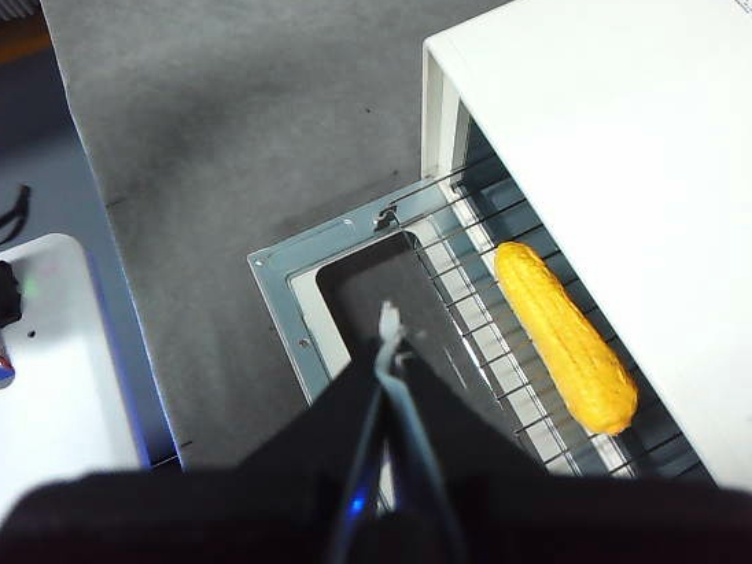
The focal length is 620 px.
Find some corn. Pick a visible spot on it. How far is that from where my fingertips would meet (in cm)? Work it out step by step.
Where the fingertips would meet: pixel (389, 352), depth ≈ 13.4 cm
Corn: pixel (596, 389), depth ≈ 36.0 cm
Forward = object depth − fingertip depth = 36.0 − 13.4 = 22.6 cm
Right of the fingertips ≈ 12.0 cm
Down from the fingertips ≈ 6.5 cm
Distance = √(forward² + right² + down²) = √(22.6² + 12.0² + 6.5²) = 26.4 cm
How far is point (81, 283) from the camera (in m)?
0.511
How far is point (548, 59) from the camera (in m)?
0.350
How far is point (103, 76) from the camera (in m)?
0.597
